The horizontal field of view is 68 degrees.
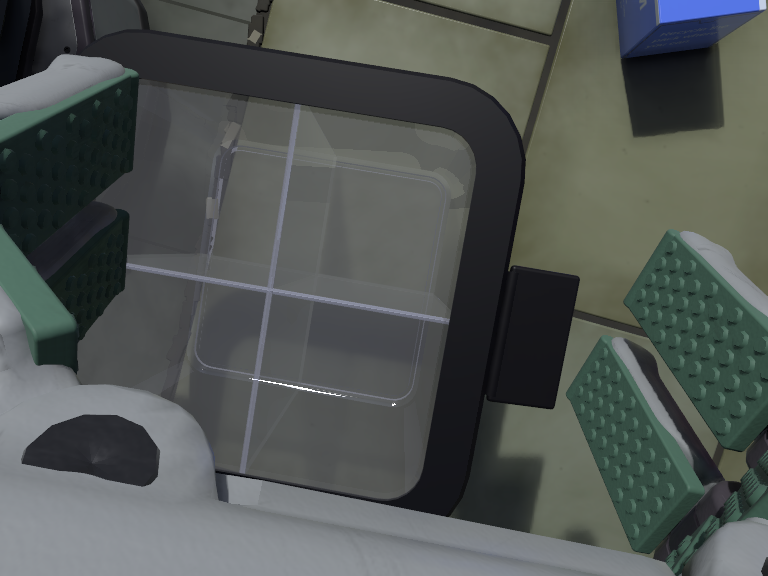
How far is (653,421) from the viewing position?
0.378 ft

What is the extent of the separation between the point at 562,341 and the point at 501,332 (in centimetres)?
2.0

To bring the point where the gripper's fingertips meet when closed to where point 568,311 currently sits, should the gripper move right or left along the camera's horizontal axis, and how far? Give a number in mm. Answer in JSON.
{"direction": "right", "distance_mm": 55}

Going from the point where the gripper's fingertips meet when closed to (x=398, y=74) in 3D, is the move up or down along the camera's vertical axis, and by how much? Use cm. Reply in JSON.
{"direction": "up", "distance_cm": 5.5}

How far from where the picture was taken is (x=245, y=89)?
6.59 inches

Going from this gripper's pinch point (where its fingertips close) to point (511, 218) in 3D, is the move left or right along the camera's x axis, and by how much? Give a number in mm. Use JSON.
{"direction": "right", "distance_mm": 37}

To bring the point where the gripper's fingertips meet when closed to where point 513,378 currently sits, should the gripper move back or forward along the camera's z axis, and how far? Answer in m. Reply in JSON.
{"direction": "forward", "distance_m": 0.044}

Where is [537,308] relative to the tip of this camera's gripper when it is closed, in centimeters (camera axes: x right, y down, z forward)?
(4.5, 1.3, 4.2)

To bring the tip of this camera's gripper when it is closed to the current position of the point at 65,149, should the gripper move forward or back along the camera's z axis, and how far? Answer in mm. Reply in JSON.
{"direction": "back", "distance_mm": 41}

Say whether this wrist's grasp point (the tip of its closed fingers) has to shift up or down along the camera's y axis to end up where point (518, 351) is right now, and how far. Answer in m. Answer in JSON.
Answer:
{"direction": "down", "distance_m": 0.026}

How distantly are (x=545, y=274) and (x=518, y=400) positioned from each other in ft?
0.128

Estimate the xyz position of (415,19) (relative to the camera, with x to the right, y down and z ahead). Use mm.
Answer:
(15, -124, 264)

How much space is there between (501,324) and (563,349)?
0.070ft

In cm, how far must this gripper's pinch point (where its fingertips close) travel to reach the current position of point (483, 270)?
4.9

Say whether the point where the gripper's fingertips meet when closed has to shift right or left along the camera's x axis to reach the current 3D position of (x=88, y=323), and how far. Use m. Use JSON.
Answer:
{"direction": "left", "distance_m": 0.061}

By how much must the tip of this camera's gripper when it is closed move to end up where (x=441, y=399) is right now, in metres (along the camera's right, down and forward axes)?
(0.017, 0.040, 0.043)

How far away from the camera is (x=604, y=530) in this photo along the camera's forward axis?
10.98 inches

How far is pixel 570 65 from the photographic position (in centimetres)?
26.2

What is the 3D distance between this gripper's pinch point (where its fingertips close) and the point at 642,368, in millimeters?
63

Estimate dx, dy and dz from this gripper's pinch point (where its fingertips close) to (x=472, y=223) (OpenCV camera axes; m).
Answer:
(0.025, -0.012, 0.038)
